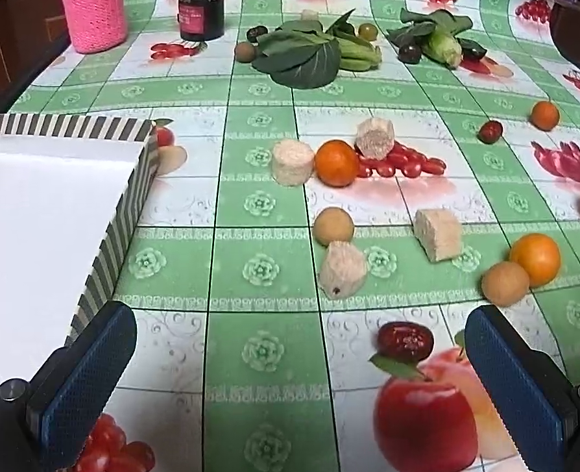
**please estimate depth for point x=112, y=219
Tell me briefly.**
From the lens, point x=112, y=219 is about 19.5 cm away.

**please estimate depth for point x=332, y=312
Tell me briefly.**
From the lens, point x=332, y=312 is about 20.9 cm away.

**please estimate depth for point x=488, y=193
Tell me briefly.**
From the lens, point x=488, y=193 is about 27.8 cm away.

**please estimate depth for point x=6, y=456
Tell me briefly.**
From the lens, point x=6, y=456 is about 4.9 cm away.

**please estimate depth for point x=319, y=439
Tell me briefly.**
From the lens, point x=319, y=439 is about 16.3 cm away.

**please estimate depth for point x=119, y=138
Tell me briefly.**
From the lens, point x=119, y=138 is about 26.3 cm away.

